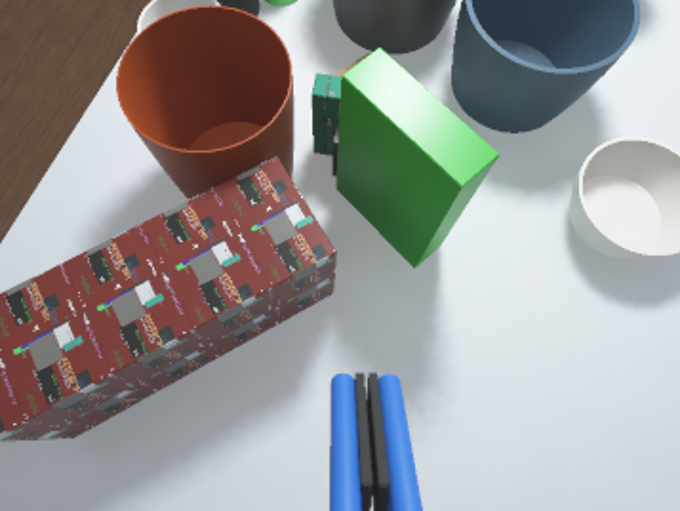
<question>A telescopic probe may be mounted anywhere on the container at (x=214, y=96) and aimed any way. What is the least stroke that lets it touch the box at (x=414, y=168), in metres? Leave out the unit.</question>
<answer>0.037</answer>
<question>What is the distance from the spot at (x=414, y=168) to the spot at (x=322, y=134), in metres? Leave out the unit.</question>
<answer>0.155</answer>
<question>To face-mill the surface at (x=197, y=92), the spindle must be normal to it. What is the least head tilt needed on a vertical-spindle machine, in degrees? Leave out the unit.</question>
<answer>86</answer>
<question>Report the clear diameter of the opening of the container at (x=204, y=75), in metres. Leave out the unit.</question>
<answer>0.125</answer>
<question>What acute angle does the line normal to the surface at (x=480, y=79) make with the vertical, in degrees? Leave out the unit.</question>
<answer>83</answer>
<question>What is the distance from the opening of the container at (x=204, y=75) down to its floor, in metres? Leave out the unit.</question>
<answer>0.140</answer>
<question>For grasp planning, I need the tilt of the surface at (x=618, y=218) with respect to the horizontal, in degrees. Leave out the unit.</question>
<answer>0</answer>
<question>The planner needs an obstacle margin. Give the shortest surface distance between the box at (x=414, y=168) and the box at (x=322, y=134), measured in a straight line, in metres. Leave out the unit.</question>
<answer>0.023</answer>
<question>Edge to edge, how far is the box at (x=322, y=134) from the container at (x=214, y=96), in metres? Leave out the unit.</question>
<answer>0.016</answer>
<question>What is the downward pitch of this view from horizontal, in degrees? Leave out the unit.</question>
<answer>71</answer>
